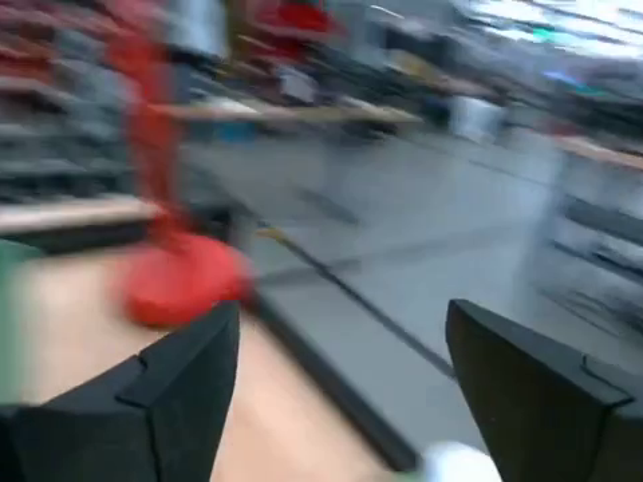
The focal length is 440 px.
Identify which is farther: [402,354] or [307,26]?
[307,26]

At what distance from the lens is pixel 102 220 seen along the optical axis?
61.5 cm

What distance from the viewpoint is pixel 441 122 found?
491.9cm

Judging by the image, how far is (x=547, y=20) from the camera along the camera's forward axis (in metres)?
3.905

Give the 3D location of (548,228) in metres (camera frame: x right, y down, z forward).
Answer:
(1.294, -0.072, 2.538)

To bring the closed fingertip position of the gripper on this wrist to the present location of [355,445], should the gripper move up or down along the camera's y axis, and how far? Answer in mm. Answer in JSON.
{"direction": "down", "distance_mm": 143}

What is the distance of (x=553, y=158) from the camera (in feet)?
15.172

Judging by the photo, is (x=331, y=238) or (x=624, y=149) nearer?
(x=624, y=149)

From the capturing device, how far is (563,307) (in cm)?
233.0

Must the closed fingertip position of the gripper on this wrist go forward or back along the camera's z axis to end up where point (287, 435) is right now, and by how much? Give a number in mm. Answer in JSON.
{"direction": "forward", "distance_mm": 233}

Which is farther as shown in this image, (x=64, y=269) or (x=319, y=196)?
(x=319, y=196)

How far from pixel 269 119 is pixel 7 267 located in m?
2.106

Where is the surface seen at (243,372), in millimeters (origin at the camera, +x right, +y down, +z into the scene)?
(-73, 123, 399)

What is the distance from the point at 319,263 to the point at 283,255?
20.8cm

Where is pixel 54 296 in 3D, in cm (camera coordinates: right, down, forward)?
(-29.5, 6.1, 46.0)

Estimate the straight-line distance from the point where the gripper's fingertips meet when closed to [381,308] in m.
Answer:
2.000

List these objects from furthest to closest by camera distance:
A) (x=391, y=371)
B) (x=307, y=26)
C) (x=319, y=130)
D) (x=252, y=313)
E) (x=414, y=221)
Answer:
1. (x=319, y=130)
2. (x=307, y=26)
3. (x=414, y=221)
4. (x=391, y=371)
5. (x=252, y=313)

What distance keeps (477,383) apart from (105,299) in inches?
18.52

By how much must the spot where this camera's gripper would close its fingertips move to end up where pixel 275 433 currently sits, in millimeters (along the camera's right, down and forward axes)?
(-42, 134, 234)

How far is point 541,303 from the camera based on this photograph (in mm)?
2347

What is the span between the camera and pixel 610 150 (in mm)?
2097

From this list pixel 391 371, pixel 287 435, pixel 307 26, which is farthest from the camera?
pixel 307 26

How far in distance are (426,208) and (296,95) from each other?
143.3 cm

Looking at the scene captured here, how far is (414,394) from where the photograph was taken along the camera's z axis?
1579 millimetres

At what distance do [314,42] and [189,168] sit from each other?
2.272 meters

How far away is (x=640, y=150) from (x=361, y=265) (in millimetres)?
1481

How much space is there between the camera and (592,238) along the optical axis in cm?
248.8
